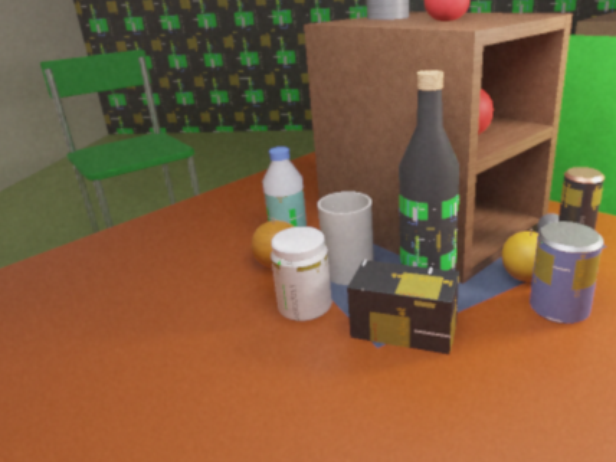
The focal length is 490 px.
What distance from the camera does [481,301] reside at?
655 millimetres

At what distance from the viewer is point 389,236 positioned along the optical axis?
786mm

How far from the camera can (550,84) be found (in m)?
0.711

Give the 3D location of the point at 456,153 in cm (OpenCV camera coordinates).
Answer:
(19.3, -10.1, 62.1)

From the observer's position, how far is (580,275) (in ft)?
1.833

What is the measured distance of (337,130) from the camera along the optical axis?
0.794m

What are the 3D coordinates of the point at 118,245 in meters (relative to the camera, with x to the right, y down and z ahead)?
(-0.330, 0.023, 0.910)

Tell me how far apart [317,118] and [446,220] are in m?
0.321

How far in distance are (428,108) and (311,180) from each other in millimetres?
561

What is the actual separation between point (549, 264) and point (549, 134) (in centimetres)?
26.3

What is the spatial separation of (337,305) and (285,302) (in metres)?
0.077

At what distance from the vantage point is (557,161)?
1082 millimetres

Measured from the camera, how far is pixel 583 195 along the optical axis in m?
0.666

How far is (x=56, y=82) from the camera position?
7.110 ft

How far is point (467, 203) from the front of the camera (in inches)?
25.10

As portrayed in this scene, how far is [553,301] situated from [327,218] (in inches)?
12.20

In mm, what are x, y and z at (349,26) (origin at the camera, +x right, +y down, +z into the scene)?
(59, -293, 692)
